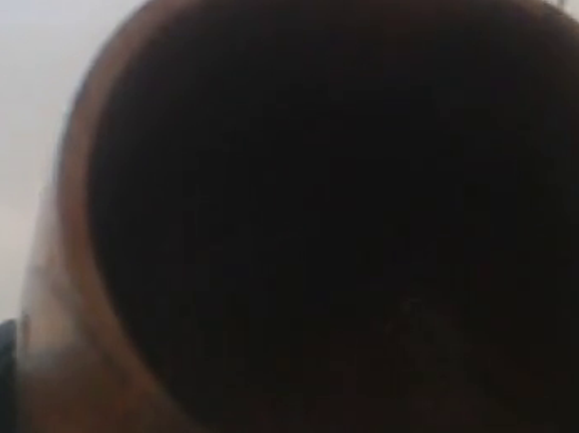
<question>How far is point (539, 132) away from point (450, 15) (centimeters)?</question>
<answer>They're about 1.8 cm apart.</answer>
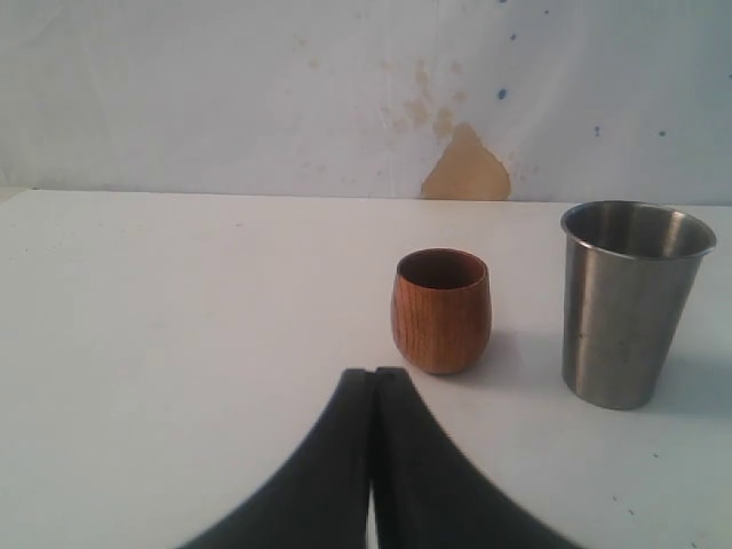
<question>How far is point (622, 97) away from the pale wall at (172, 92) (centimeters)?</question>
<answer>They're about 51.9 cm apart.</answer>
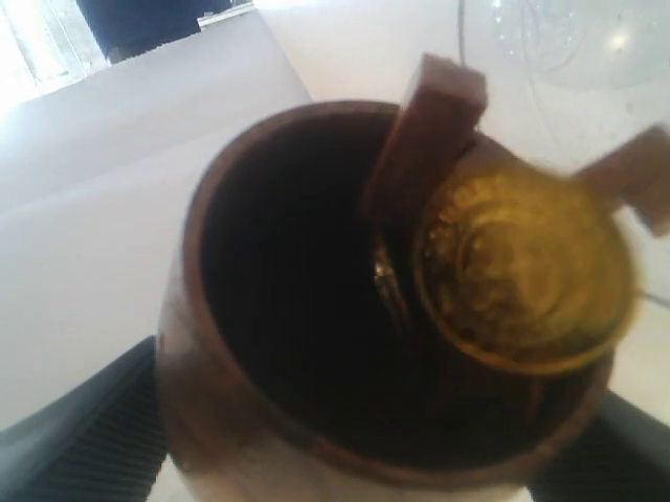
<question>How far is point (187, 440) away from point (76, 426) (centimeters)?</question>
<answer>They're about 1.7 cm apart.</answer>
